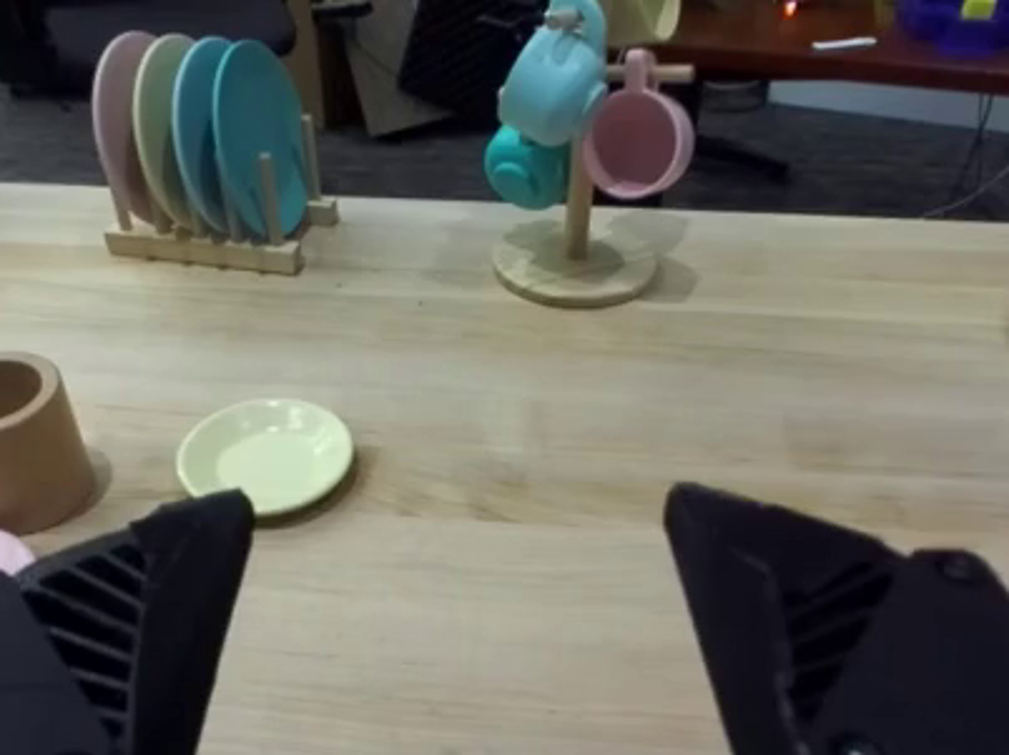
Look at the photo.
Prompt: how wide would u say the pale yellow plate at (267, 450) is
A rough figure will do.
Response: 8 cm

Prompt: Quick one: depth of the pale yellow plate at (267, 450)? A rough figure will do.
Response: 43 cm

